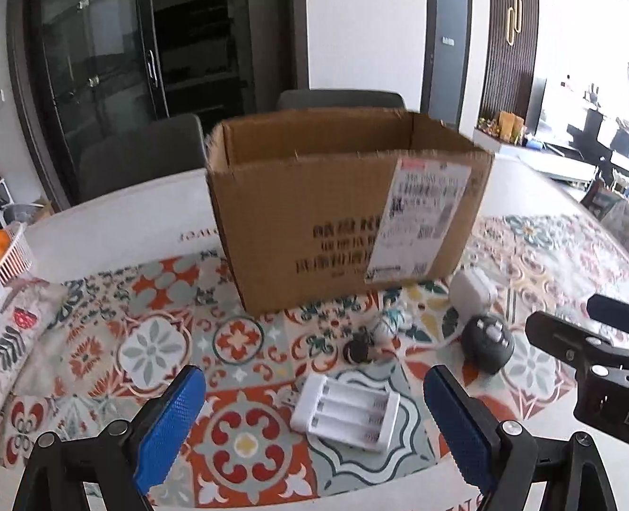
Please give distance of the round black adapter at (488, 344) from the point at (451, 214). (Unit: centimeters)
Answer:
Approximately 12.0 centimetres.
Is the white battery charger at (345, 412) nearer to the camera than the white plug cube at (470, 292), or the other way round?
Answer:
the white battery charger
Along the viewing direction, how far away is the round black adapter at (488, 344)? (Unit: centimeters)
Answer:
It's about 21.2 centimetres away.
What's the length of the vector from the open cardboard box at (341, 223) to the white battery charger at (345, 412)? (Unit: centimeters)
Answer:
Roughly 14.5 centimetres.
I'm checking: the open cardboard box at (341, 223) further than 9 centimetres from the camera? (yes/no)
Answer:
Yes.
Pick the farther one: the point at (327, 427) or the point at (451, 214).
Answer:
The point at (451, 214) is deeper.
